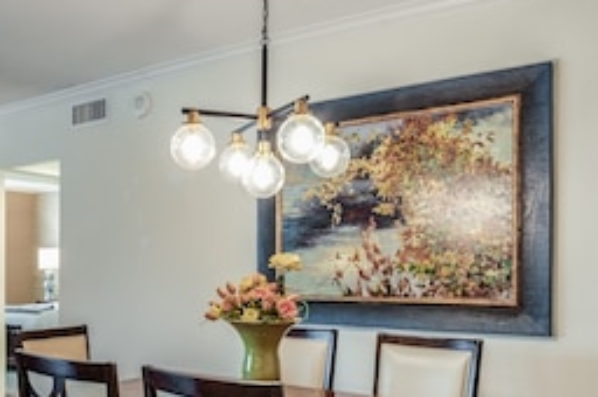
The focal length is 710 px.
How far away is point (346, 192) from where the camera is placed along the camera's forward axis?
12.3 ft

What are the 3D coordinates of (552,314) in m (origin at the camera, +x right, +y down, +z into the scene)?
(1.06, 0.52, 3.27)

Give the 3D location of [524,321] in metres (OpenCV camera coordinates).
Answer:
(0.96, 0.56, 3.31)

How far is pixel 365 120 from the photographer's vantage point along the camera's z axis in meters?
3.76

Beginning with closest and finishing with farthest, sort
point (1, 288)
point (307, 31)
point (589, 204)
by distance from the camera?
point (589, 204) → point (307, 31) → point (1, 288)

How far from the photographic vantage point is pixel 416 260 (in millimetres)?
3554

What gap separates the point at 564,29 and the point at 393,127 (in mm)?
800

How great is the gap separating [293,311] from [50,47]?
93.0 inches

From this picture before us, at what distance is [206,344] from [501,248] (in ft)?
5.60

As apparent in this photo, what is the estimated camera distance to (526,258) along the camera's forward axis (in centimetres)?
333

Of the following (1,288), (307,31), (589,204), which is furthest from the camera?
(1,288)

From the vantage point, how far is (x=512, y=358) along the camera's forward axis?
334cm

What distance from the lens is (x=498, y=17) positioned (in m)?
3.54

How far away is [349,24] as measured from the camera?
12.7 feet

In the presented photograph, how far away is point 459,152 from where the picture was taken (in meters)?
3.51

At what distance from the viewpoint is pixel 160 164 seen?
14.6 ft

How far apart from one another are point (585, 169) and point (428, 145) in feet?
2.19

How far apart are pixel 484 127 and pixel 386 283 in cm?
84

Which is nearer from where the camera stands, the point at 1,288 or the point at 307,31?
the point at 307,31

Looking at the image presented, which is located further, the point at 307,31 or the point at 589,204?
the point at 307,31

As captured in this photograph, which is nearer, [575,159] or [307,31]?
[575,159]

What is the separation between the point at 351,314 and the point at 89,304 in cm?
199

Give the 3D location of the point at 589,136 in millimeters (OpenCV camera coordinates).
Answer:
(1175, -230, 3293)
